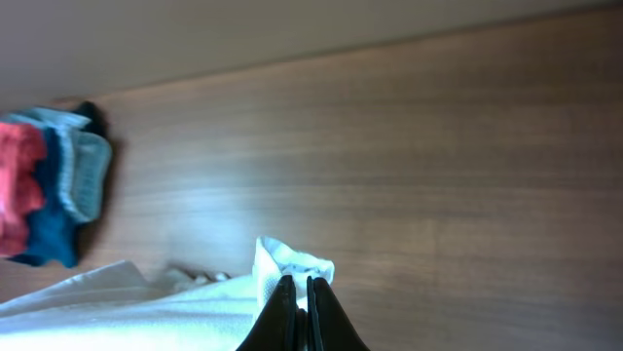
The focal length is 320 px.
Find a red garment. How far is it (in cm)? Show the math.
Location: (22, 142)
Endpoints: (23, 124), (23, 252)
Span in pixels = 252 − 124 = 128 px
Physical span ≈ 23.2 cm
Distance from the camera = focal length × physical span ÷ span in pixels = 320 × 23.2 ÷ 128 = 58.0 cm
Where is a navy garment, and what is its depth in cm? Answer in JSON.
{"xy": [53, 224], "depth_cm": 56.9}
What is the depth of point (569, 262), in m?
0.378
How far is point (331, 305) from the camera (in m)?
0.072
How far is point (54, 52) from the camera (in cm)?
56.4
